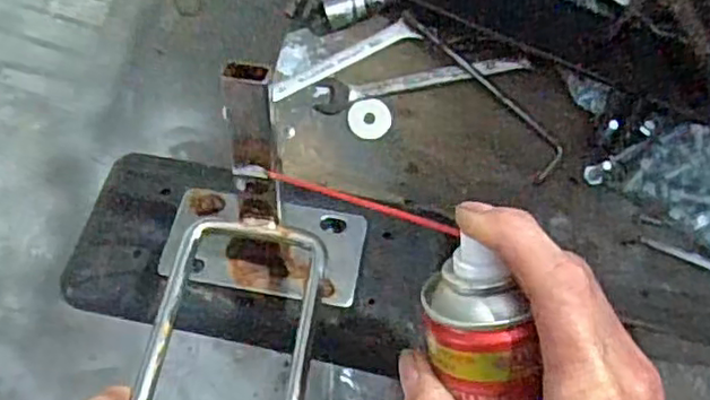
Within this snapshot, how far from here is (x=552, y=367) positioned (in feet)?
0.801

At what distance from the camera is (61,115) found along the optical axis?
1168 mm

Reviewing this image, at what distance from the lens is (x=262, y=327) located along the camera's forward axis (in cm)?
41.1

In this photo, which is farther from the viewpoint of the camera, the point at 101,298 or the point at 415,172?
the point at 415,172

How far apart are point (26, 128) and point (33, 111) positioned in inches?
1.16

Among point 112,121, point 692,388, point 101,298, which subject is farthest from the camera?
point 112,121

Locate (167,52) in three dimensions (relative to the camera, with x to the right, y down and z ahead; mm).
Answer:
(-295, -232, 1155)

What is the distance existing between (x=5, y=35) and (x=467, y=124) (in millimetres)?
959

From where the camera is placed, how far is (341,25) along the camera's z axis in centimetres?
51.6

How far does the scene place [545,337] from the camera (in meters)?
0.245

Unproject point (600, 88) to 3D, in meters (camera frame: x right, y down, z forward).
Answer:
(0.171, -0.077, 0.509)

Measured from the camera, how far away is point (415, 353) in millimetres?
288

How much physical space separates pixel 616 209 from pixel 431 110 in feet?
0.479

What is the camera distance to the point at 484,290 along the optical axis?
26.2cm

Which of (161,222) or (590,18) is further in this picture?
(590,18)

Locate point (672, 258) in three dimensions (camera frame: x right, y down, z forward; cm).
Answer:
(21.6, 4.0, 50.1)

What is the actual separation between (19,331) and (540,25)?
0.941 metres

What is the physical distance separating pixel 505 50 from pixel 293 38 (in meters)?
0.153

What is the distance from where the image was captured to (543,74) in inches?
20.49

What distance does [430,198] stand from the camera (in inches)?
20.62

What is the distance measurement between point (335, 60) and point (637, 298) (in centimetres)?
26.8

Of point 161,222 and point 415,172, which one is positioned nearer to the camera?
point 161,222

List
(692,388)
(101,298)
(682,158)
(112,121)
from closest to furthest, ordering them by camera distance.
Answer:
(101,298) → (682,158) → (692,388) → (112,121)
